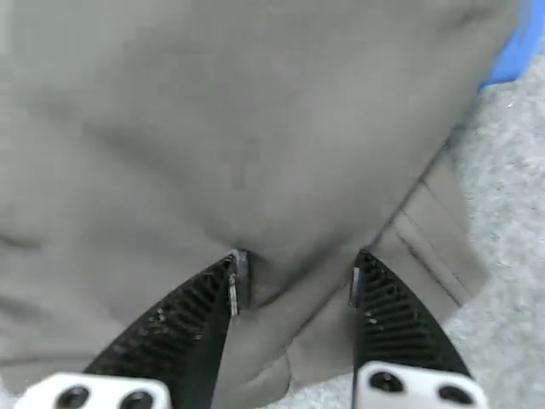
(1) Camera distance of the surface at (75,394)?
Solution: 7.2 centimeters
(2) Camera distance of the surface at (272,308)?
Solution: 14.9 centimeters
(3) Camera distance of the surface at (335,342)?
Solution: 15.5 centimeters
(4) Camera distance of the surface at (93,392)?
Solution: 7.1 centimeters
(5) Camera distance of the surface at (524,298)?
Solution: 16.0 centimeters
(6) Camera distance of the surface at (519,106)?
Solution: 15.8 centimeters
